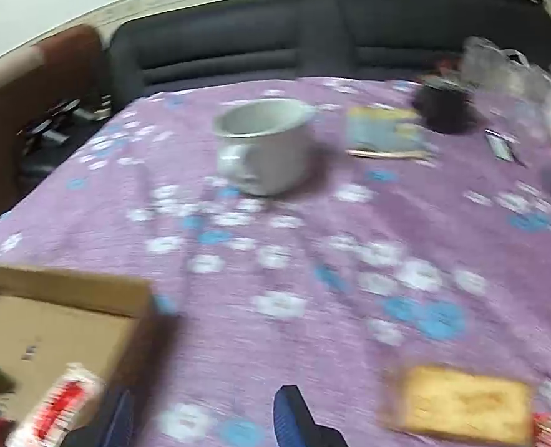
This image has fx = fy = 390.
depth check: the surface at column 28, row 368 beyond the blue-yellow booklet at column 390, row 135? No.
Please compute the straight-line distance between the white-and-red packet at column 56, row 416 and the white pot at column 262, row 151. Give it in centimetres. Approximately 24.1 cm.
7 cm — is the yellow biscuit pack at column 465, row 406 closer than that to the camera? No.
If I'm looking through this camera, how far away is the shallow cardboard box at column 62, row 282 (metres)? Approximately 0.245 m.
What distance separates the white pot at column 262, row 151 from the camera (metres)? Approximately 0.304 m.
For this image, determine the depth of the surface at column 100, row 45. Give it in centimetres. Approximately 158.9 cm.
